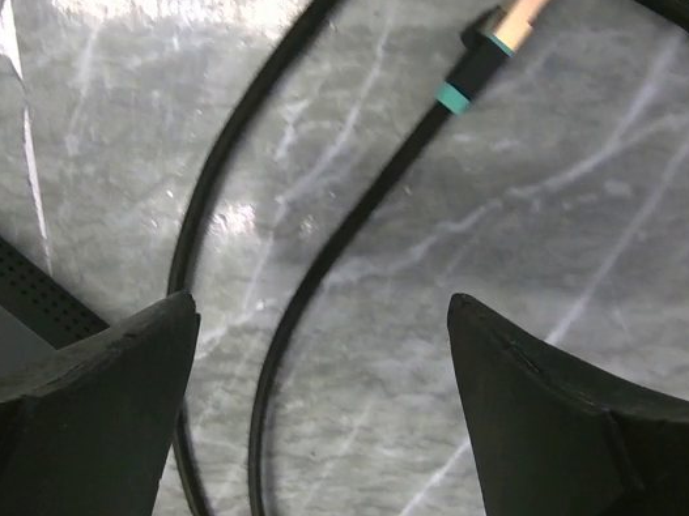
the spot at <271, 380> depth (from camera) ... 19.8 cm.
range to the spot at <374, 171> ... 16.9 cm.
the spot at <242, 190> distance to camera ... 17.6 cm.
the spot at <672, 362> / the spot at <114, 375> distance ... 18.4 cm.
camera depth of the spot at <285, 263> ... 18.5 cm.
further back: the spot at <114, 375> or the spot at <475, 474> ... The spot at <475, 474>.
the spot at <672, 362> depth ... 18.5 cm.
